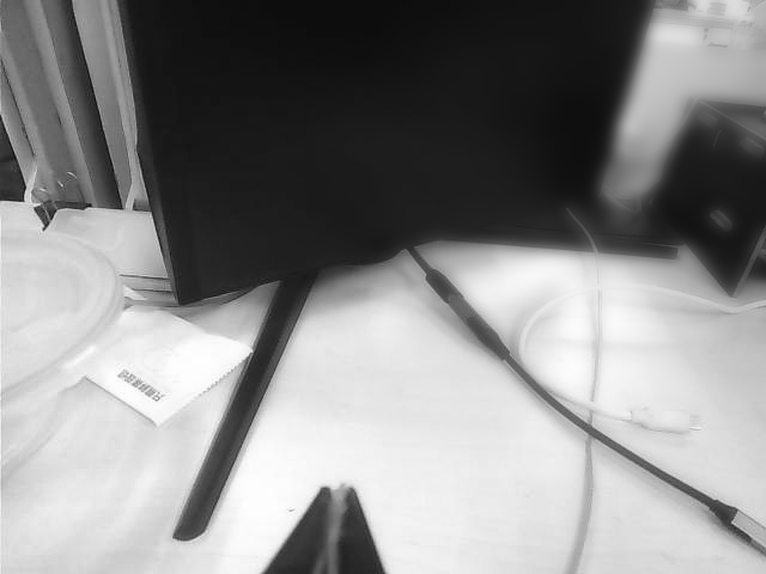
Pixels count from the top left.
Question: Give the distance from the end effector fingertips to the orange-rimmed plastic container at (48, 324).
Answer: About 8.2 inches

